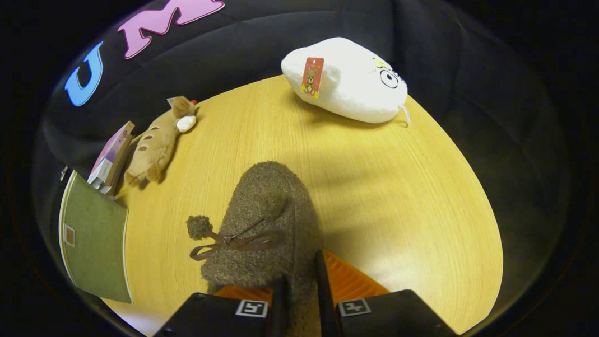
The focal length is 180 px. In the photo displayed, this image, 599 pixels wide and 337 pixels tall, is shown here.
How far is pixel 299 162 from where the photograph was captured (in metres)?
0.230

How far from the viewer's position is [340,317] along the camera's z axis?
0.049 metres

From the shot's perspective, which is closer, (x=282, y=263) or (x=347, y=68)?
(x=282, y=263)

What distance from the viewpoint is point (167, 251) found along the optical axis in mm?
186

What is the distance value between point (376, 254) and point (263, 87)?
17.14 inches

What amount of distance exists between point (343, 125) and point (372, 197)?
13.0 cm

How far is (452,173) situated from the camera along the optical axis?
0.172m

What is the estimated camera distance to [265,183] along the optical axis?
15.5 centimetres

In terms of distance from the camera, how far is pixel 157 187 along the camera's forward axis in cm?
27.4

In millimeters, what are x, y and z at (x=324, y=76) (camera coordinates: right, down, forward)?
(26, -117, 179)

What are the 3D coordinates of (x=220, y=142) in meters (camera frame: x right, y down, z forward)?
(-0.137, -0.054, 0.296)

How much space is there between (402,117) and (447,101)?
431 mm

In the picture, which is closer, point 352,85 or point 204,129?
point 352,85

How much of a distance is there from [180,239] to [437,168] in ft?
1.160

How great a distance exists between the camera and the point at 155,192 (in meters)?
0.267

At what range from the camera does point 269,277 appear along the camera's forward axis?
0.301 ft

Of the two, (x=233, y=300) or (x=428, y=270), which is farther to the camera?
(x=428, y=270)
